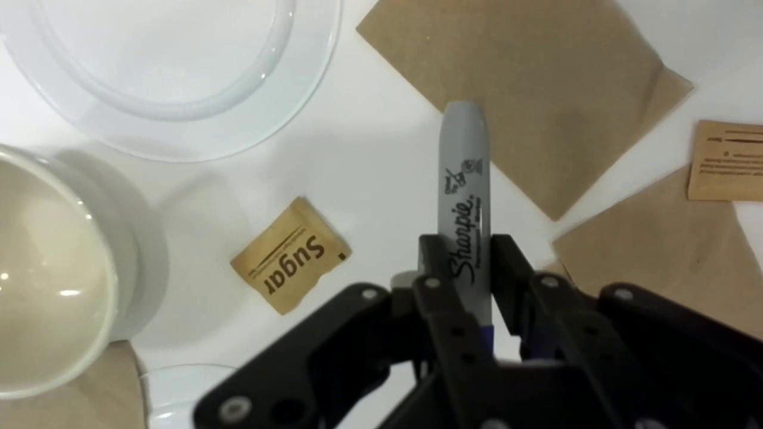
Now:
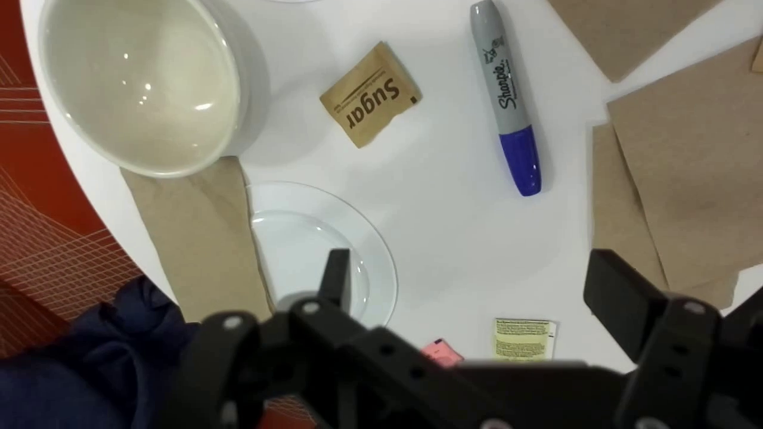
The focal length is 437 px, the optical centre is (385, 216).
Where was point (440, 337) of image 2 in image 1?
out of view
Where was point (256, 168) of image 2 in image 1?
[154, 352]
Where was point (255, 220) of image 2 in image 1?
[156, 417]
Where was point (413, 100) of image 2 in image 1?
[342, 256]
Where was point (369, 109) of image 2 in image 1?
[291, 272]
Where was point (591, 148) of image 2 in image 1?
hidden
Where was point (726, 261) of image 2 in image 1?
hidden
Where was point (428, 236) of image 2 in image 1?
[377, 408]
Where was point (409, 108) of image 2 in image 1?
[338, 265]
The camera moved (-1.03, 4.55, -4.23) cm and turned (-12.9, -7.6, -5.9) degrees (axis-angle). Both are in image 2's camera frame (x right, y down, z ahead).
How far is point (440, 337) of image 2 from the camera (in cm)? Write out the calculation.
In image 1: out of view, so can't triangulate
Depth ≈ 40.9 cm
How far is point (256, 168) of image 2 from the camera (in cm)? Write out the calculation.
In image 1: (154, 352)
Lens distortion: small
With the camera's turn undone = (154, 352) rotated by (12.9, 7.6, 5.9) degrees = (224, 226)
Shift in y = 226 - 168 = 58 px
Pixels from centre = 226 - 216 = 10 px
Depth = (focal length * move down - pixels from centre * move ahead) / shift = (437 * 4.55 - 10 * (-4.23)) / 58 = (1988.35 - (-42.3)) / 58 = 2030.65 / 58 = 35.0 cm
